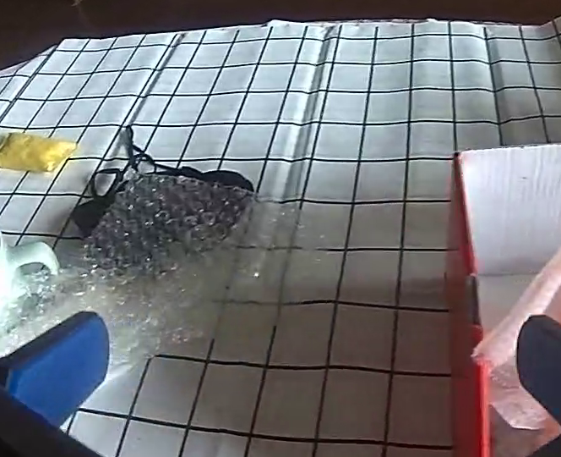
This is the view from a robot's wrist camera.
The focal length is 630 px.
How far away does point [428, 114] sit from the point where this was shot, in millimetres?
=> 521 millimetres.
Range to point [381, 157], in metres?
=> 0.496 metres.
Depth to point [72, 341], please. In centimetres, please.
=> 11.4 centimetres.
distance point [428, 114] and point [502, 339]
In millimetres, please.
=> 317 millimetres.
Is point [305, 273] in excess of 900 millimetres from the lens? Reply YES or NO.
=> NO.
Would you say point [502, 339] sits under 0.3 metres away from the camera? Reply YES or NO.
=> YES.
